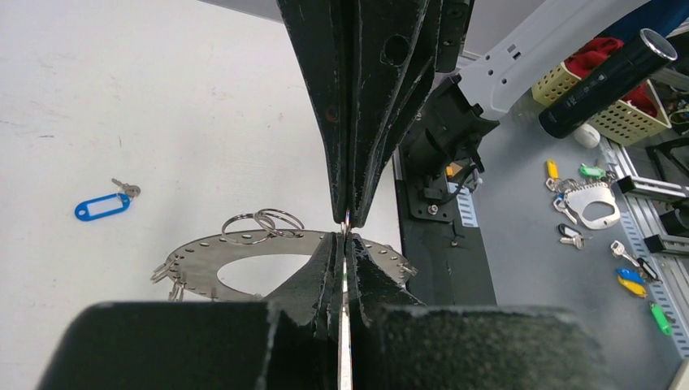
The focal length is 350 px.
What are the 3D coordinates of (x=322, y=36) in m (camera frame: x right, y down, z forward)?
(-0.009, -0.053, 0.115)

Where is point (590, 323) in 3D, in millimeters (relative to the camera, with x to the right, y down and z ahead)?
(353, 184, 510)

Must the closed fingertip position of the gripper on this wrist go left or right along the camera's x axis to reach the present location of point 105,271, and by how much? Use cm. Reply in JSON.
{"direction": "left", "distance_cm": 23.4}

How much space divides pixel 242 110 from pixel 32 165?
0.233 meters

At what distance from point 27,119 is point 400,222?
1.473 feet

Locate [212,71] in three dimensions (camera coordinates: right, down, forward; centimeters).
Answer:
(-19.2, -17.7, 49.3)

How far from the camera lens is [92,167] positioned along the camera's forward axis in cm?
37.8

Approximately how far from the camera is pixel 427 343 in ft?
0.102

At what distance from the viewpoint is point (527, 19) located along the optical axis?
13.94 inches

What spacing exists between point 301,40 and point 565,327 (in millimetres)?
113

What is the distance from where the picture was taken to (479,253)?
1.635 ft

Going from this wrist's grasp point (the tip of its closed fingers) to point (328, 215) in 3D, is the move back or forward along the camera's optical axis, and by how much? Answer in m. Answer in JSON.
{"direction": "forward", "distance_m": 0.298}

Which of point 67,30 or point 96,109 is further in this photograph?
point 67,30

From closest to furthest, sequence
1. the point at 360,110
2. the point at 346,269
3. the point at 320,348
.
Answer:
1. the point at 320,348
2. the point at 346,269
3. the point at 360,110

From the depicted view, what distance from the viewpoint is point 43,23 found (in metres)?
0.440

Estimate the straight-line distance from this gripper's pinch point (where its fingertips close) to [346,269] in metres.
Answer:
0.047

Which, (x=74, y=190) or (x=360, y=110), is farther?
(x=74, y=190)

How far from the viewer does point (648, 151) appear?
2561mm

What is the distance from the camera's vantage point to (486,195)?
0.562 meters

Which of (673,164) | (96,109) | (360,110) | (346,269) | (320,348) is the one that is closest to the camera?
(320,348)

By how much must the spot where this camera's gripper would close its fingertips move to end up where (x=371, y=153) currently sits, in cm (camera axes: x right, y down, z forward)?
(1.0, -3.6, -1.2)

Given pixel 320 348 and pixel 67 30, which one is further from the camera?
pixel 67 30

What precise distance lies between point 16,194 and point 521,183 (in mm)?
674

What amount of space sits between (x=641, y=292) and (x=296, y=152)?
1.963 ft

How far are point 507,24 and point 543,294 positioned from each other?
1.692 ft

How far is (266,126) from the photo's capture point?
479 millimetres

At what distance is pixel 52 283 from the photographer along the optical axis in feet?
1.043
